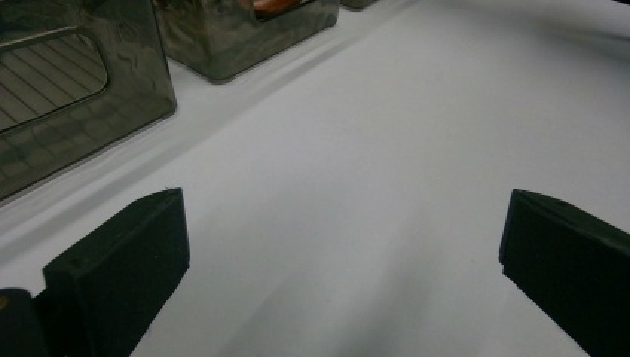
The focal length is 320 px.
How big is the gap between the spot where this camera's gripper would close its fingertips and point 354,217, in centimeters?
5.3

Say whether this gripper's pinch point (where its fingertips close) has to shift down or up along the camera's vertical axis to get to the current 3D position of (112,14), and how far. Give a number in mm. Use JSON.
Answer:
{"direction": "up", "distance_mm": 81}

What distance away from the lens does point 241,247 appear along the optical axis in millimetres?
147

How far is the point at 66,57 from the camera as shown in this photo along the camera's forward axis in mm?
139

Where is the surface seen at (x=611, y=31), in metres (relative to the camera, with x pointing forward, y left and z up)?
(0.357, -0.330, 0.163)

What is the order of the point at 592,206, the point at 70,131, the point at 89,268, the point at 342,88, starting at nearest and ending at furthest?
1. the point at 89,268
2. the point at 70,131
3. the point at 592,206
4. the point at 342,88

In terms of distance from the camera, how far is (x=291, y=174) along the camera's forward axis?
17.8 cm

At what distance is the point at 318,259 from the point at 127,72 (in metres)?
0.133

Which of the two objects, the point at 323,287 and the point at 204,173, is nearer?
the point at 323,287

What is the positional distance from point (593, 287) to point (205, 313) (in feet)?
0.398

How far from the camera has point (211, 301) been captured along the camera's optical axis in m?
0.130

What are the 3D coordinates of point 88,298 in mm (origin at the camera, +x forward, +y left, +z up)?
(55, 39, -21)

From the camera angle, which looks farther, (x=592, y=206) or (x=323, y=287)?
(x=592, y=206)

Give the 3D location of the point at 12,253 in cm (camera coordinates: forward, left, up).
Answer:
(13.5, 12.7, -3.1)

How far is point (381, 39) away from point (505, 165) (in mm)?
163

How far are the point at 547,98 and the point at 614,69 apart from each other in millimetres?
110

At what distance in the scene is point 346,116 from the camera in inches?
8.51

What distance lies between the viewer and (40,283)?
0.126 m

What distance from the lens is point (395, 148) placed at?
0.660 feet

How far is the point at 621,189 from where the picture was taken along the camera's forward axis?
0.645 ft

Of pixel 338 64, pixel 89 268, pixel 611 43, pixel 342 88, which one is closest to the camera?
pixel 89 268

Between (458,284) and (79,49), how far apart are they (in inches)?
7.86

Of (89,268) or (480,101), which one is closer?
(89,268)

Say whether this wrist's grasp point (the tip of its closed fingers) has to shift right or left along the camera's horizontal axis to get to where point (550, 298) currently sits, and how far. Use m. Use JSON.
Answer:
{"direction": "right", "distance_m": 0.045}

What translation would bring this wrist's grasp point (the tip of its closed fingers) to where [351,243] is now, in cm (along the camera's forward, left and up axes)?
(4.1, -0.8, -2.3)

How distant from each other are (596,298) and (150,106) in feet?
0.662

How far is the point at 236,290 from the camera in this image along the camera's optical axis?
0.440 ft
